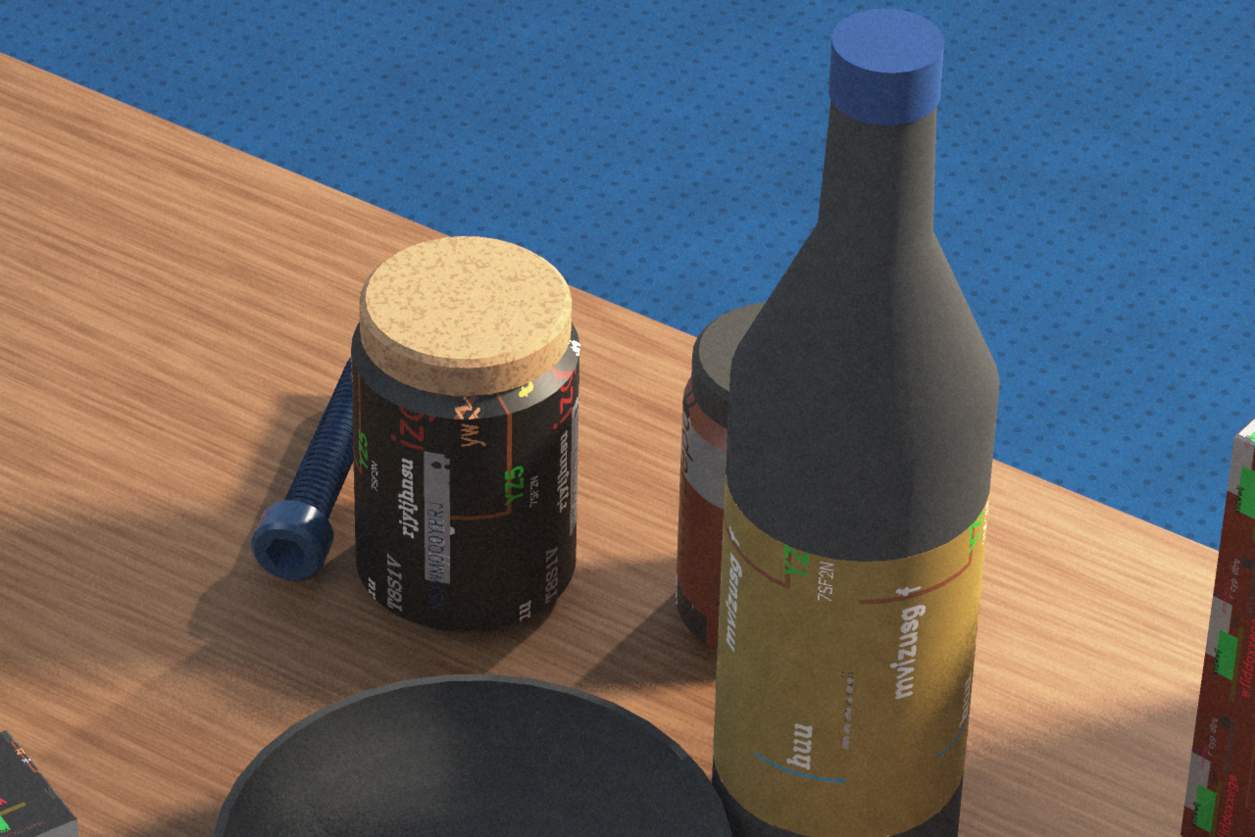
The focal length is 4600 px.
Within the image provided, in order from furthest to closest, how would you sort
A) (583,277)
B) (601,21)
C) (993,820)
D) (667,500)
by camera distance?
(601,21) > (583,277) > (667,500) > (993,820)

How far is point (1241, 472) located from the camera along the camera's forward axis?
1324mm

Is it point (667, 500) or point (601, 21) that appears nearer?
point (667, 500)

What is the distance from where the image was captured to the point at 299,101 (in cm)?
328.9

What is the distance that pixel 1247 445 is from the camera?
4.322 ft

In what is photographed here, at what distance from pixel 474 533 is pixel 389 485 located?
3.1 cm

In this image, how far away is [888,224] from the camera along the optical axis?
124.3 centimetres

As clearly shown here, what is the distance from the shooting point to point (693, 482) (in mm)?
1442

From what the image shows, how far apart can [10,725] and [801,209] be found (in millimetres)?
1798

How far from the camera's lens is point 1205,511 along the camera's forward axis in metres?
2.960

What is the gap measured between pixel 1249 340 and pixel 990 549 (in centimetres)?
160.5

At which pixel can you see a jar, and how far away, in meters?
(465,434), 1.427 meters

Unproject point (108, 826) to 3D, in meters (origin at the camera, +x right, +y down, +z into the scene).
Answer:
(-0.160, 0.126, 1.415)

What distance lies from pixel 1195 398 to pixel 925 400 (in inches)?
71.17

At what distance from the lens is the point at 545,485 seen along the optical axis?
1454 mm

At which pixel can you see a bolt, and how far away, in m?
(311, 496), 1.509 m

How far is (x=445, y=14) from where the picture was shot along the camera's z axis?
337.8cm

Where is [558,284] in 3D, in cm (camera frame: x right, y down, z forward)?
(-2.2, -4.2, 144.3)

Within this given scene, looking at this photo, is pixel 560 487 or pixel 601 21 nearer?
pixel 560 487
